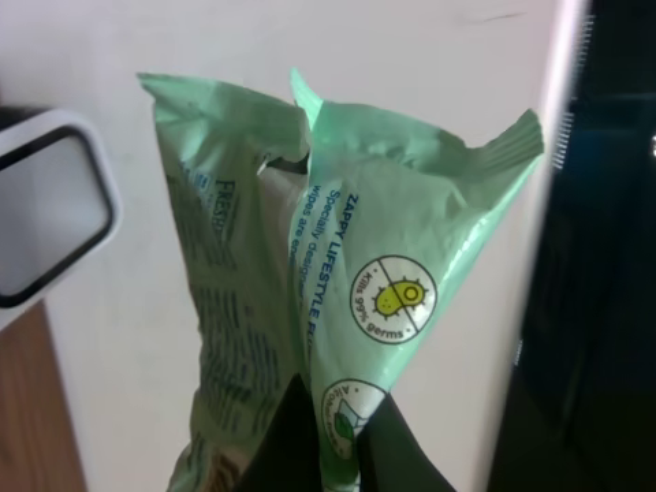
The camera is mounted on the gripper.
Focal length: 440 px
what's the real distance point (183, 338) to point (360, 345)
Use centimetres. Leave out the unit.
29.5
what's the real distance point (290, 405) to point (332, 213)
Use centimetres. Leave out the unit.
3.3
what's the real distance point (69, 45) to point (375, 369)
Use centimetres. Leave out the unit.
29.4
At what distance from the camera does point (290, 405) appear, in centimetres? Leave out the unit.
7.5
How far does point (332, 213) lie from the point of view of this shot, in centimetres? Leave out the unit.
7.6
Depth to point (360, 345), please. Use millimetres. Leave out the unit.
72
